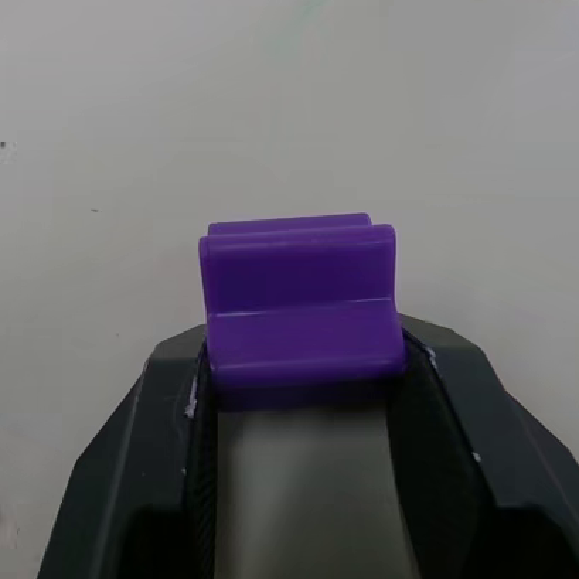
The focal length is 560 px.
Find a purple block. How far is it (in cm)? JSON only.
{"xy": [302, 314], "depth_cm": 8.5}
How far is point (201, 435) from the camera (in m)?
0.069
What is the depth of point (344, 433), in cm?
9.3
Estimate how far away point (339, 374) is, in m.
0.080
